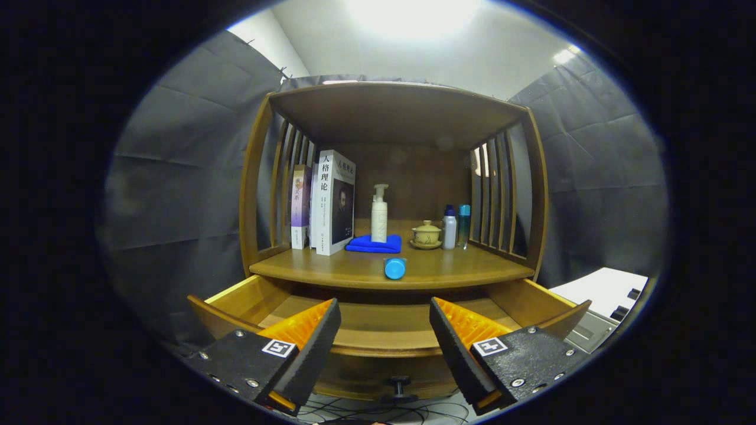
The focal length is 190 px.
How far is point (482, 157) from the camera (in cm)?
51.9
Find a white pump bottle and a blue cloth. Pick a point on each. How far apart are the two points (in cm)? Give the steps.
White pump bottle: at (379, 213), depth ≈ 52.6 cm
Blue cloth: at (361, 244), depth ≈ 48.4 cm
Gap across the image ≈ 10.1 cm
Depth gap = 52.6 - 48.4 = 4.2 cm
Straight-line distance = √(gap across the image² + depth gap²) = √(10.1² + 4.2²) = 10.9 cm
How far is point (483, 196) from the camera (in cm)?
52.6
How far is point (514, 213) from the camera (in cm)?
36.8
